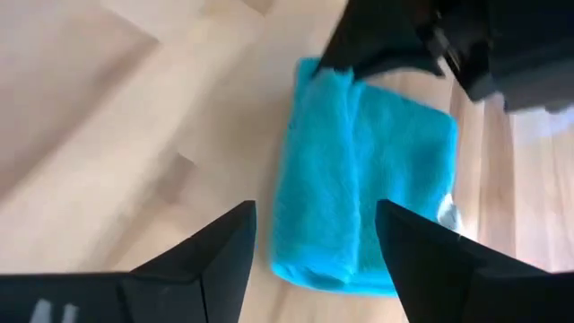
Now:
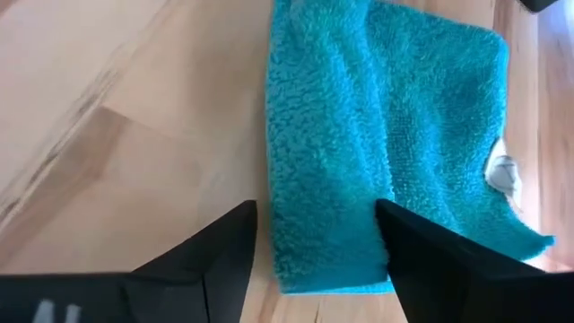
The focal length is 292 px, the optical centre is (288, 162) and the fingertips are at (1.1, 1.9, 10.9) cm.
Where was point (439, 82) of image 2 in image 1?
[407, 147]
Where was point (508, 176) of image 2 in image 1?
[453, 218]
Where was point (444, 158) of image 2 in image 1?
[409, 203]
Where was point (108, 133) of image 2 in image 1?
[181, 173]
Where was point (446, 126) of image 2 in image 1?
[411, 180]
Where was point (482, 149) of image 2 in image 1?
[435, 198]
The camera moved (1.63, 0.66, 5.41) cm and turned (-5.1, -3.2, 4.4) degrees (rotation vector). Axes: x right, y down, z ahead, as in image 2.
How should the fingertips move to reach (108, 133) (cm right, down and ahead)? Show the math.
Same point in image 1: (181, 173)
Lens distortion: small
With the camera's turn undone = (181, 173) rotated by (5.1, 3.2, -4.4) degrees = (199, 154)
Disparity in x = 199 − 108 = 91 px
Pixels from centre = 199 − 288 = -89 px
Depth = (focal length × move right − pixels from centre × move ahead) ÷ disparity = (292 × 1.63 − (-89) × 5.41) ÷ 91 = (475.96 − (-481.49)) ÷ 91 = 957.45 ÷ 91 = 10.5 cm
Right of the camera = (x − centre x) × depth ÷ focal length = (108 − 288) × 10.5 ÷ 292 = -6.5 cm
Down from the camera = (y − centre y) × depth ÷ focal length = (133 − 162) × 10.5 ÷ 292 = -1.0 cm
Offset = (right, down, depth) − fingertips = (-6.5, -1.0, 10.5) − (1.1, 1.9, 10.9) = (-7.6, -2.9, -0.4) cm
If I closed now, would that point be between the fingertips? no
